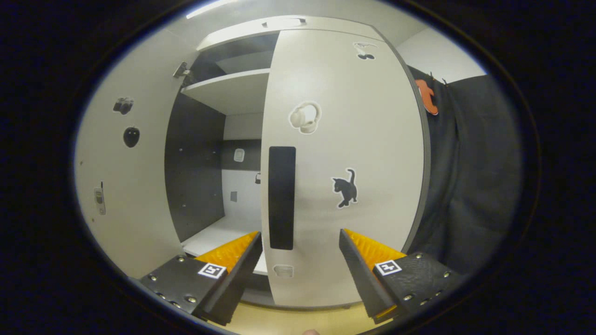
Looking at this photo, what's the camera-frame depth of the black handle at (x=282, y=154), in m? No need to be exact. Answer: 0.15 metres
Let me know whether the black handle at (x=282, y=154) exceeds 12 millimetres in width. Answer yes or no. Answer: Yes
